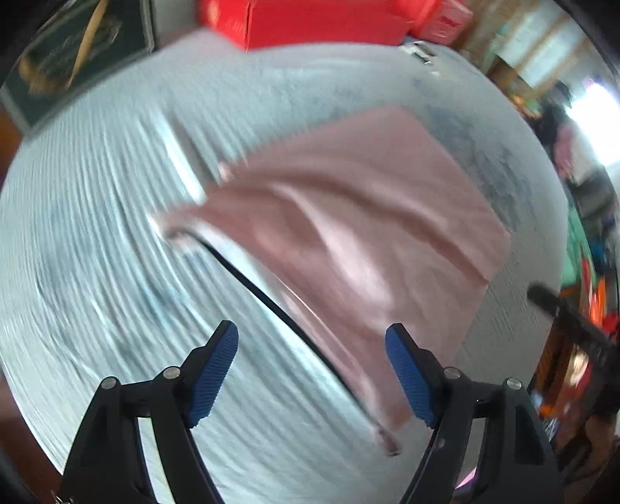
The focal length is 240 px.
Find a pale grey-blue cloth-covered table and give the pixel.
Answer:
[97,232]

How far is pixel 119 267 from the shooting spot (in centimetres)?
17.1

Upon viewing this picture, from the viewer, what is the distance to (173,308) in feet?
0.58

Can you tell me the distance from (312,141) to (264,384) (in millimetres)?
233

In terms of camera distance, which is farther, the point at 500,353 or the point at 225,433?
the point at 500,353

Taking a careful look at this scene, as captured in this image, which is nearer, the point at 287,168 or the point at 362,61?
the point at 287,168

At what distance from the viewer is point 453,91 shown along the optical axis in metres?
0.37

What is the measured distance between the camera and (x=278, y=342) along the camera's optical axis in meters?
0.19

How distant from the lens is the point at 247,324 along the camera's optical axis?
0.19 meters

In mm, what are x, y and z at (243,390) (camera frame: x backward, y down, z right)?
(-174, 106, -53)

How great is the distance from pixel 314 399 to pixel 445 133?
0.41m

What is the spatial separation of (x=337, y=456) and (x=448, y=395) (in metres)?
0.18

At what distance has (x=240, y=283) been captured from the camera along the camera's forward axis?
0.19 meters

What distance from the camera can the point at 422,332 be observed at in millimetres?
189

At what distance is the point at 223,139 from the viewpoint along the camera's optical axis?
0.22m

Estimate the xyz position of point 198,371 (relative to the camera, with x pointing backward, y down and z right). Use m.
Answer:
(-0.071, 0.038, -0.038)

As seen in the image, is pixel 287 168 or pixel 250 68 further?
pixel 250 68

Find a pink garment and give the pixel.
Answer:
(360, 216)

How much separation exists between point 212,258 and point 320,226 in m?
0.10
